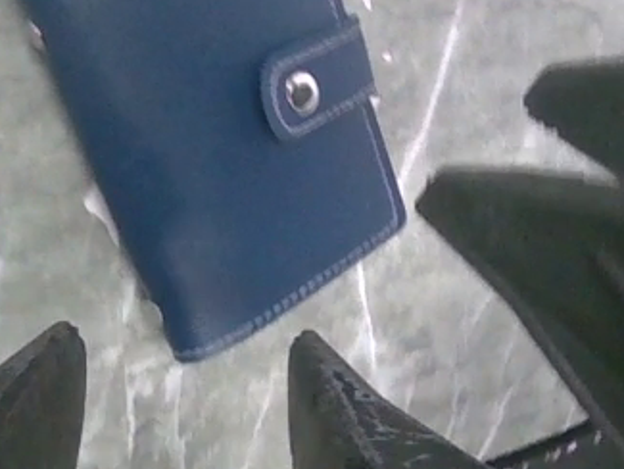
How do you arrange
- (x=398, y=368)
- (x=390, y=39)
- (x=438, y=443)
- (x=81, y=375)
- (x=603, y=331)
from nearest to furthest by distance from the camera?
1. (x=438, y=443)
2. (x=81, y=375)
3. (x=603, y=331)
4. (x=390, y=39)
5. (x=398, y=368)

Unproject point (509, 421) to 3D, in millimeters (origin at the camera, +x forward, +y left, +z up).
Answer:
(320, -73, -70)

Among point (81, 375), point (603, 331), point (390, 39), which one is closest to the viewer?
point (81, 375)

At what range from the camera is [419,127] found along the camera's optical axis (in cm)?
26.7

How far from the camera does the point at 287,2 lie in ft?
0.664

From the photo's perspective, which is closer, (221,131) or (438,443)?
(438,443)

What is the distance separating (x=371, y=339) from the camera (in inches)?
10.52

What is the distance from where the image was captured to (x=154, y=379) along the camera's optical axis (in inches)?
8.63

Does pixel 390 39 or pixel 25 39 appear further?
pixel 390 39

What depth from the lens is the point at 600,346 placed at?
0.161 m

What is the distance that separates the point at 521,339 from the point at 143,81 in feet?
0.623

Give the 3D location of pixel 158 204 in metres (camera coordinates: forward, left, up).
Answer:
(0.192, 0.036, 0.007)

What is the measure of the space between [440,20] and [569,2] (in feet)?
0.211

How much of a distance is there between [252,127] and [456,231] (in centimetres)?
6.0

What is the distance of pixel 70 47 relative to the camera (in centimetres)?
17.5

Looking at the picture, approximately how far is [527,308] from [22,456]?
10.6 cm

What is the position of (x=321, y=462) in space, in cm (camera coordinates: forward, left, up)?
(9.3, -0.1, -2.5)

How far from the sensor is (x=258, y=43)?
199 millimetres

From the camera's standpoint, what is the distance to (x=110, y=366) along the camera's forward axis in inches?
8.27

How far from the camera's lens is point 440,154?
0.274 metres

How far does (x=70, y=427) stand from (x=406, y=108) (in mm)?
170

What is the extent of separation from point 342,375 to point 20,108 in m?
0.110

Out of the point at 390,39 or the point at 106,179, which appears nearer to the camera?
the point at 106,179
